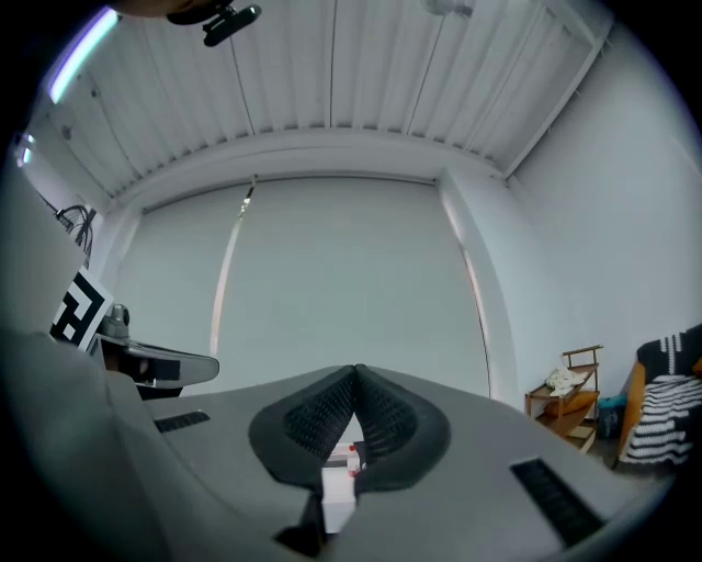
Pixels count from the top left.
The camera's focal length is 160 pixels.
What's the depth to the spot at pixel <328, 277>?
1.105m

What's the depth to the spot at pixel <398, 321>?
1.032m

What's the depth to the spot at pixel <423, 263>?
1.213m

What's the depth to the spot at pixel <291, 234>?
1.213m

What's the depth to the spot at pixel <402, 327>?
1.018m

What's the depth to the spot at pixel <274, 208>?
1.306m

What's the 3D distance the spot at pixel <402, 327> to the spot at pixel <398, 321>?
0.047m

Depth to the spot at pixel <264, 323>, please.
0.958m

